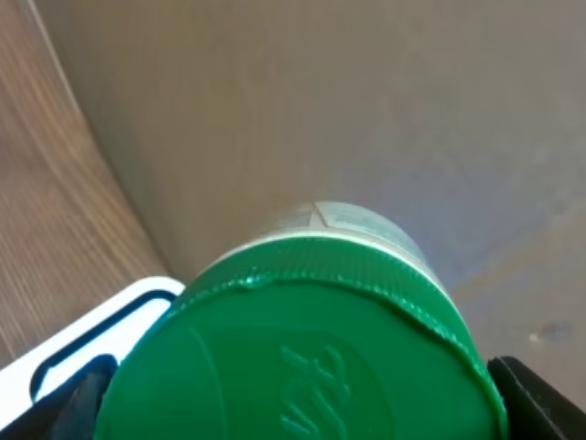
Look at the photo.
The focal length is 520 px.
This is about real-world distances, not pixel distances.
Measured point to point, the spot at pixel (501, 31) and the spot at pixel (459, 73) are 26 millimetres apart.
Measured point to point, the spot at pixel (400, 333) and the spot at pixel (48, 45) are 498 millimetres apart.
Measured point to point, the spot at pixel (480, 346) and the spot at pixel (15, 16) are 472 millimetres apart.
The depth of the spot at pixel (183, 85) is 386 millimetres.
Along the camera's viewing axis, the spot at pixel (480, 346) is 262 millimetres out.
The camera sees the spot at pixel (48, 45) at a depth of 475 millimetres.
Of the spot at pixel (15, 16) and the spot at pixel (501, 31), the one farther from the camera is the spot at pixel (15, 16).
